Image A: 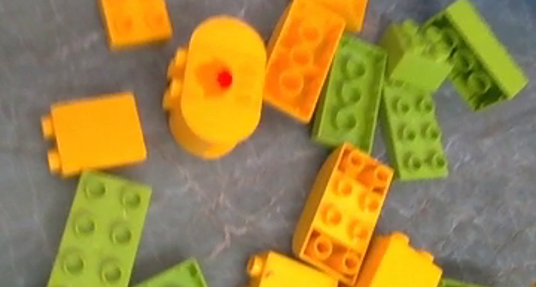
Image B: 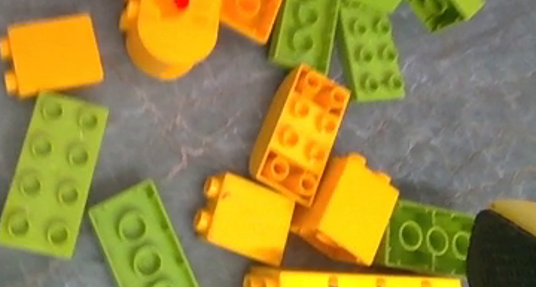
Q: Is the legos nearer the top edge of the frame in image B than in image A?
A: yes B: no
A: A
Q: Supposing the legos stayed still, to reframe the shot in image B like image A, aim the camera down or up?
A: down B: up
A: B
